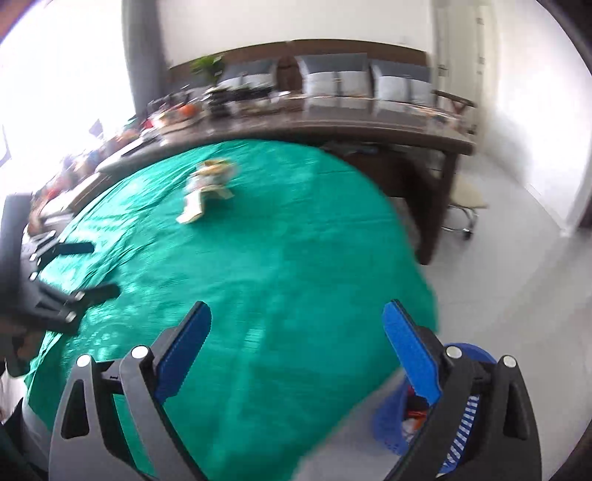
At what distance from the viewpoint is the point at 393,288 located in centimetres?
19.2

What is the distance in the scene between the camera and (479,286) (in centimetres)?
65.9

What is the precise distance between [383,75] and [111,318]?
2121 mm

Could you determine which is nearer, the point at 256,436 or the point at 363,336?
the point at 256,436

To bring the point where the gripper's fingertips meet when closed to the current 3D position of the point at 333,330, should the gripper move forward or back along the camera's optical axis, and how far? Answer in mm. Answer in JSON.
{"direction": "forward", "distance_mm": 37}

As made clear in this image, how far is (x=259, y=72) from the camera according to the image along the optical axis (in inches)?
59.19

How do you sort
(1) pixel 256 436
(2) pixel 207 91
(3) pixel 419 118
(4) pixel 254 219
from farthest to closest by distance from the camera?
1. (2) pixel 207 91
2. (3) pixel 419 118
3. (4) pixel 254 219
4. (1) pixel 256 436

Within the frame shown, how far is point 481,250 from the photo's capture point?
0.785 m

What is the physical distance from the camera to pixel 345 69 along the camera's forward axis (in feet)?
4.655

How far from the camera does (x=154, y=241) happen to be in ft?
0.853

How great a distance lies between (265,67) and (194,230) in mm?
1933

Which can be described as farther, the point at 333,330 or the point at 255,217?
the point at 255,217

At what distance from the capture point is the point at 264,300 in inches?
7.49

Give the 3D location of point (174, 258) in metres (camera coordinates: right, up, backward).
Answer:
(-0.137, -0.015, -0.234)

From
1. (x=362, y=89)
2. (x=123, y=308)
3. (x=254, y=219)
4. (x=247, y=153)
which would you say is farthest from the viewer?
(x=362, y=89)

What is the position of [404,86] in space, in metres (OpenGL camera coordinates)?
(0.892, 1.288, -1.359)

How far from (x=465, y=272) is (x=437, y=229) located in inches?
10.01

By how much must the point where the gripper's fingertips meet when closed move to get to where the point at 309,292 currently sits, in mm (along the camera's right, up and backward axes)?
(11, -4, -65)

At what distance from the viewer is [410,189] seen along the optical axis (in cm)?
83.1

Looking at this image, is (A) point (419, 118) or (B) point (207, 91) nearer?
(A) point (419, 118)

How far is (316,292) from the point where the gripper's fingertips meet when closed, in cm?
6.7

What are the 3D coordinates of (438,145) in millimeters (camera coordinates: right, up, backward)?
(375, 260, -468)

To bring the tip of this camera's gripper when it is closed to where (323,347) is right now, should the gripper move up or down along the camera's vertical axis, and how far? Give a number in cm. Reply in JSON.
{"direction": "down", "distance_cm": 3.9}

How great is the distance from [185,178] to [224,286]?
299 mm

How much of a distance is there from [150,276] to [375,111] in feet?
2.650

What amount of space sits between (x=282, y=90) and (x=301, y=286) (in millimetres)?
2057

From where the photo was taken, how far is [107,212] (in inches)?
13.54
